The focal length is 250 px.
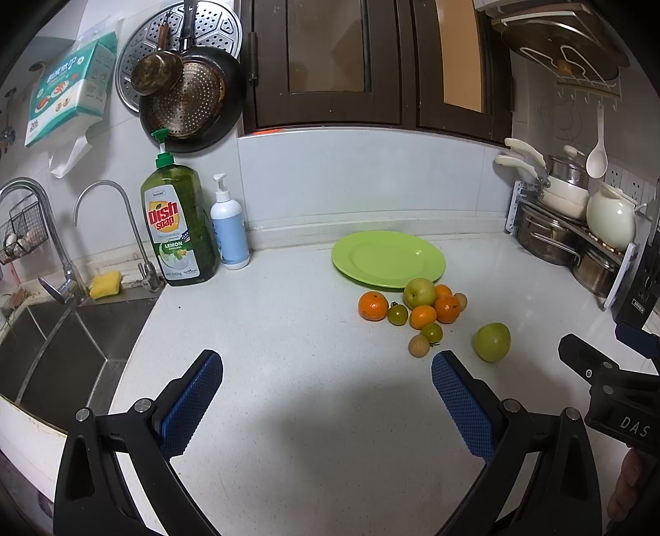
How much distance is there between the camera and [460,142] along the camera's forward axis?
0.479 m

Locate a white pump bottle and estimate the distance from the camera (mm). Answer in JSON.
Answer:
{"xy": [229, 231], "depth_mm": 425}

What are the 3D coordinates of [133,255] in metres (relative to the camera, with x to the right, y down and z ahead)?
(-0.471, -0.059, 0.481)

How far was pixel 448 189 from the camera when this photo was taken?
545 millimetres

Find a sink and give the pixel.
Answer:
[49,351]

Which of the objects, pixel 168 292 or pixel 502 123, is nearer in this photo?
pixel 168 292

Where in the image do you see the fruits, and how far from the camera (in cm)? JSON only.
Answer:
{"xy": [416, 313], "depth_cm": 31.9}

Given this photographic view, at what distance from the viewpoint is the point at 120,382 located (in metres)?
0.239

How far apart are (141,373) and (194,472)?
16.6 centimetres

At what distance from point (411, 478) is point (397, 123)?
649 millimetres

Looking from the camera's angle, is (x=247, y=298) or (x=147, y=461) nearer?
(x=147, y=461)

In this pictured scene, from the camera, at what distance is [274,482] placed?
0.169 m

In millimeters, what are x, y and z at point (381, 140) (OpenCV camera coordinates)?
(113, -291, 464)

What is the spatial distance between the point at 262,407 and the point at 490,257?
0.545 metres

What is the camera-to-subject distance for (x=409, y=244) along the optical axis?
51.5 cm

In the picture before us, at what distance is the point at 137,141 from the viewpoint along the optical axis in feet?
1.156

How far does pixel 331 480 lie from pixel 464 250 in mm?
528

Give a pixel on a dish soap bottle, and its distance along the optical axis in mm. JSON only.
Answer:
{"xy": [178, 231], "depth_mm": 371}

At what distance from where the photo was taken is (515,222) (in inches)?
22.65

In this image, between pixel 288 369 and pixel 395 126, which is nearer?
pixel 288 369

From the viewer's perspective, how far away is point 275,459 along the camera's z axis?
0.619 ft
